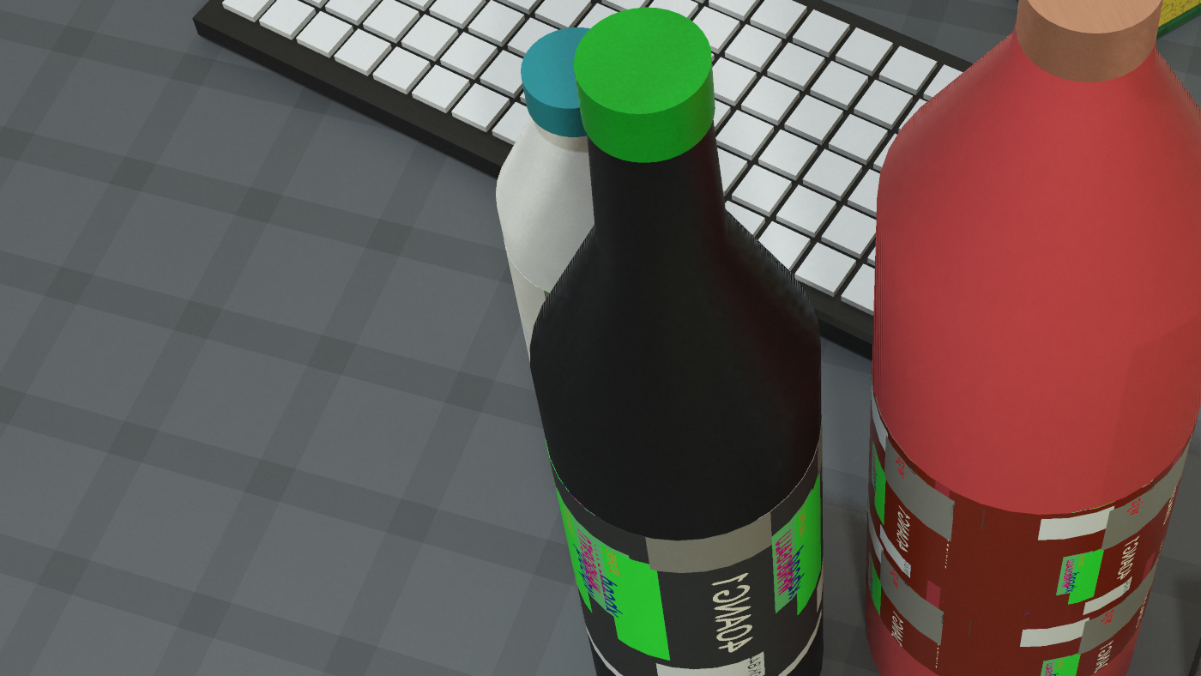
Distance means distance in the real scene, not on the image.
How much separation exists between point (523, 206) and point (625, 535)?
0.119 metres

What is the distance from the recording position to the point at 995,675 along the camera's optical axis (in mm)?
656

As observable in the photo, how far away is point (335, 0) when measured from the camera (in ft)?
2.873

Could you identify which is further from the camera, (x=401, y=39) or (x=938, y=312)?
(x=401, y=39)

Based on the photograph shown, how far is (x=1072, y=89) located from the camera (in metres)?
0.471

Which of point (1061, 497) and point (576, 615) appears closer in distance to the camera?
point (1061, 497)

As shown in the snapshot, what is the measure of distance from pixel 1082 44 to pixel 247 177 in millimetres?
460

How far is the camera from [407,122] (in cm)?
84.6

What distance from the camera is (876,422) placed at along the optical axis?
60.1 centimetres

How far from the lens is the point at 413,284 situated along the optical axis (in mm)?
817

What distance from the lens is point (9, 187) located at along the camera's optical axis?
2.822 ft

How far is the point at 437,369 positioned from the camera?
79.6 centimetres

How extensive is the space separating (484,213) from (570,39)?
0.210 metres

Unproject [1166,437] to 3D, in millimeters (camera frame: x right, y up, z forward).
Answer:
(143, -25, 555)

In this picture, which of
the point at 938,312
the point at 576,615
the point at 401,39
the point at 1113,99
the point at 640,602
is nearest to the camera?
the point at 1113,99

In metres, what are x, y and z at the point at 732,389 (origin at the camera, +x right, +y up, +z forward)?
(0.032, -0.013, 0.540)

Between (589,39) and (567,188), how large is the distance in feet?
0.538
